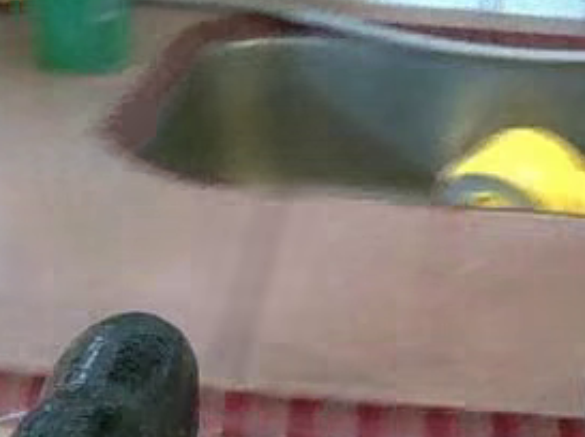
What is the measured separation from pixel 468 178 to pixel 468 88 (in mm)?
78

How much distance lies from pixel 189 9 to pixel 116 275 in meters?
0.407

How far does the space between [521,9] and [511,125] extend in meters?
0.117

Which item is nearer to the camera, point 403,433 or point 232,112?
point 403,433

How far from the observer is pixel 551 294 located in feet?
1.022

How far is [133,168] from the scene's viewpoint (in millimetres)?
403

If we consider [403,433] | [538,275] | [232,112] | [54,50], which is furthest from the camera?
[232,112]

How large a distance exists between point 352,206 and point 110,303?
0.121 metres

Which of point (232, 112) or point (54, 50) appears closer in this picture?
point (54, 50)

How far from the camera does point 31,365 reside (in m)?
0.264

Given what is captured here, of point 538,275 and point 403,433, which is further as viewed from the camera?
point 538,275

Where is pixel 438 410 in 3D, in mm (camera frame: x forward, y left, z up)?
(249, -43, -56)

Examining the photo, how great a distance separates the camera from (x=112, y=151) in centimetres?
42.1

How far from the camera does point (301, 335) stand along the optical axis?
0.283 meters

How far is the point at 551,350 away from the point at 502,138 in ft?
1.265

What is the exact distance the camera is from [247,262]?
0.326 metres

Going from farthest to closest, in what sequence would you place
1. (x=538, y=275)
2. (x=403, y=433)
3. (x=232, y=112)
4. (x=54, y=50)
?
1. (x=232, y=112)
2. (x=54, y=50)
3. (x=538, y=275)
4. (x=403, y=433)

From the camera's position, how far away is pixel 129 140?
45.0 centimetres

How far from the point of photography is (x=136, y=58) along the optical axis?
1.836 feet

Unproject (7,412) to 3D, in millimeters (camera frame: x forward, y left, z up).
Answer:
(249, 82, -56)

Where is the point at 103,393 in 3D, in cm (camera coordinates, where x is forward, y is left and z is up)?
(8.3, 1.8, -1.7)

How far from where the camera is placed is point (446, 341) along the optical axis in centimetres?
28.2

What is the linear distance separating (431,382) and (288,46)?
0.450 m
